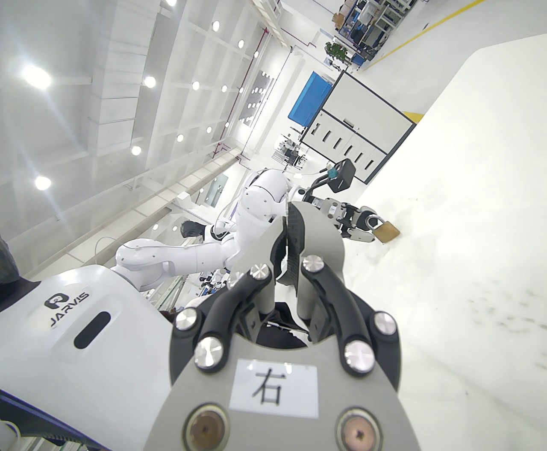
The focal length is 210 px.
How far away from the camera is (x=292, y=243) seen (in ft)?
0.371

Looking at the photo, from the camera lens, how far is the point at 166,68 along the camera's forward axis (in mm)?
3479

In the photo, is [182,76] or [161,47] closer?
[161,47]

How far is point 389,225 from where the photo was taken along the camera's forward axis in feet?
1.301

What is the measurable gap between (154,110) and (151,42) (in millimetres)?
1085

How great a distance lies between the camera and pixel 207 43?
4064 mm

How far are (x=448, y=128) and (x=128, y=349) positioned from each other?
0.750 m

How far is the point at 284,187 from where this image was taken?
457 mm

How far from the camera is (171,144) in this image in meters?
4.692

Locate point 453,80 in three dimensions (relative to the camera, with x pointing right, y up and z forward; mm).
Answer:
(431, 323, 456)

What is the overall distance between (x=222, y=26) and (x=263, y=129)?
8.312 feet

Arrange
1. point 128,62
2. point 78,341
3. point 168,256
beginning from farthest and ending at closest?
point 128,62 → point 168,256 → point 78,341

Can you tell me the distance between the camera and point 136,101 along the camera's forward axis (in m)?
3.451

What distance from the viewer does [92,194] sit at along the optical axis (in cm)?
356.7

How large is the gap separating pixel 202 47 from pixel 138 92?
5.486ft

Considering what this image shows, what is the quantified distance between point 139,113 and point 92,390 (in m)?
4.681

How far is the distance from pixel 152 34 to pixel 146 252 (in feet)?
14.221

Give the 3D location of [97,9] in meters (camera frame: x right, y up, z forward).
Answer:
(-2.226, 2.594, 2.236)

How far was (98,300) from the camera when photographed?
358 mm

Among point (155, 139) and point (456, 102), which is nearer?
point (456, 102)

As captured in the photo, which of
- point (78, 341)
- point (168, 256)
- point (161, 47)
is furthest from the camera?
point (161, 47)

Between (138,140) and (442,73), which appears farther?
(138,140)

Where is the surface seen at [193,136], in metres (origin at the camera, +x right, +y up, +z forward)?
(-2.097, 2.087, 5.342)
